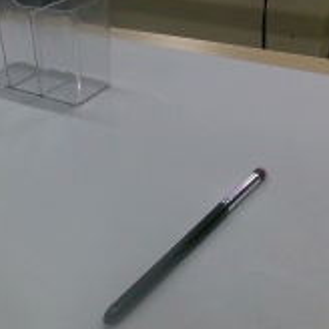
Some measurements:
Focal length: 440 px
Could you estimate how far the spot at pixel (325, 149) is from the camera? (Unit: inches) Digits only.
13.0
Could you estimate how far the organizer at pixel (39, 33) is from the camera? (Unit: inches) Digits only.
13.9
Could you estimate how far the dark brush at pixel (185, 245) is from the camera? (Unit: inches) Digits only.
9.4
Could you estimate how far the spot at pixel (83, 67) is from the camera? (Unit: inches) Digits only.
14.5
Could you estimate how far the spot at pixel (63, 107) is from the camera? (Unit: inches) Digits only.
14.9
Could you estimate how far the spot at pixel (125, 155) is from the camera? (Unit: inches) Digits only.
12.4
